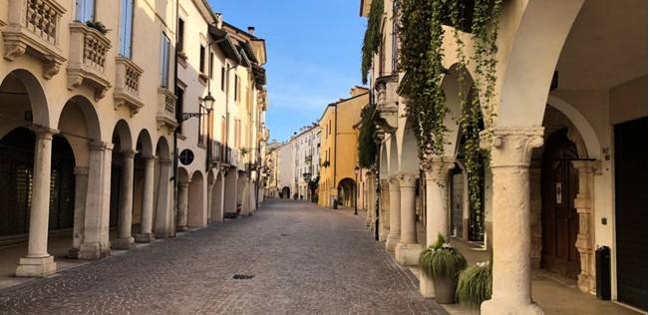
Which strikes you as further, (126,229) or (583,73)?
(126,229)

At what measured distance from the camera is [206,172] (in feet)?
86.0

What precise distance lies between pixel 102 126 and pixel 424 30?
929cm

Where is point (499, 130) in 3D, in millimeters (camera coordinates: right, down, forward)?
(1700, -266, 5457)

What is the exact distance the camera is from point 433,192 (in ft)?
32.4

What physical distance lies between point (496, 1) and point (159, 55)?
14883 millimetres

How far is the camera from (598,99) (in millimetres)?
9148

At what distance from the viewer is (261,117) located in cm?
6141

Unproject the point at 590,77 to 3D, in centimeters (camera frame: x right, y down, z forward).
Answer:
(399, -121, 844)

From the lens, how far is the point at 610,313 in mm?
7930

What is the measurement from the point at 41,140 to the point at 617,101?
1002 centimetres

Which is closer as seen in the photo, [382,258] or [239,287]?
[239,287]

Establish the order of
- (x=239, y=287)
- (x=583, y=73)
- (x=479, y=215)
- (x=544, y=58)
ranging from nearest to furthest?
(x=544, y=58), (x=479, y=215), (x=583, y=73), (x=239, y=287)

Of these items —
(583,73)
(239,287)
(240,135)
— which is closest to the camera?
(583,73)

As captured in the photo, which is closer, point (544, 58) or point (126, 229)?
point (544, 58)

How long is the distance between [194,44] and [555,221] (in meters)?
16.8

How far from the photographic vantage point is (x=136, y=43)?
51.4 ft

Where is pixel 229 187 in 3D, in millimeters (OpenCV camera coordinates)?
(-5786, 1848, 34125)

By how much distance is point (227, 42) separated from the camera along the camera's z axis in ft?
92.4

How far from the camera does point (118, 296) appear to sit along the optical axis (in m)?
8.95

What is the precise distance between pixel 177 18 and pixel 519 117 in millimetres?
17529

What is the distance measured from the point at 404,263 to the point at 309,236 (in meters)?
8.33

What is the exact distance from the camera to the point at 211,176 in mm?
27406
